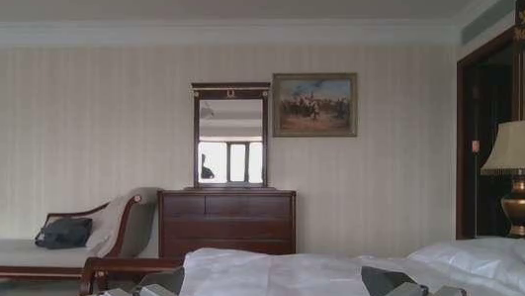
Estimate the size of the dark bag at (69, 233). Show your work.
Real span ≈ 43.4 cm
Edge pixels: (39, 233), (90, 233)
Span in pixels = 90 - 39 = 51 px
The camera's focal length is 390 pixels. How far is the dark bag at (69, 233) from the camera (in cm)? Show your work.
Distance from the camera = focal length * real span / span in pixels = 390 * 43.4 / 51 = 331.9 cm
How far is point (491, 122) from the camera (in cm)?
345.7
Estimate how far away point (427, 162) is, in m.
3.70
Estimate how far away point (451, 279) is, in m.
1.30
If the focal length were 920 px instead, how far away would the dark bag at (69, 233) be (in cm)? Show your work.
Distance from the camera = focal length * real span / span in pixels = 920 * 43.4 / 51 = 782.9 cm
